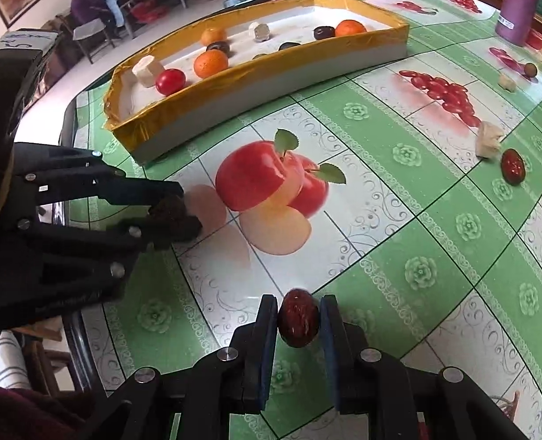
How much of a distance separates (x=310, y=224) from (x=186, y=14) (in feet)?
12.15

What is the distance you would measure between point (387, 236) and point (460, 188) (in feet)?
0.23

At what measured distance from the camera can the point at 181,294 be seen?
0.16 meters

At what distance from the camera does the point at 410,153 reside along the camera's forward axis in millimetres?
174

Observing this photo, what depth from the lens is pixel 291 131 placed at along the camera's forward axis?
199 mm

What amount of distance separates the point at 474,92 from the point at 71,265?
1.112 ft

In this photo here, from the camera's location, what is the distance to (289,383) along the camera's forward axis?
4.85 inches

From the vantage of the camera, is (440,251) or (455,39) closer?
(440,251)

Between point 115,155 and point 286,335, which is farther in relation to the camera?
point 115,155

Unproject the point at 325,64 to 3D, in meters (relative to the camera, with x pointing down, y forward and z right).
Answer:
(-0.135, 0.203, 0.044)

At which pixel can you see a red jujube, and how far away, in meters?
(298, 317), 0.113 meters

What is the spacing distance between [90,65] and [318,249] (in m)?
3.99

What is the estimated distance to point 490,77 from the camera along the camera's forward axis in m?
0.20

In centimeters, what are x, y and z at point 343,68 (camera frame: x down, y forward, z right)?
(-14.0, 21.5, 6.3)

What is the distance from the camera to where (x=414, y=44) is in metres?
0.24

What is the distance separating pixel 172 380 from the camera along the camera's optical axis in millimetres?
69

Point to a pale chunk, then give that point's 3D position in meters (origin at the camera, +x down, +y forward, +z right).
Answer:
(489, 139), at (-0.061, 0.141, 0.153)

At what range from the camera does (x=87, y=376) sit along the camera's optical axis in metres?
0.14

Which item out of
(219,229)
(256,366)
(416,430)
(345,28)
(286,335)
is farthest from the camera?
(345,28)
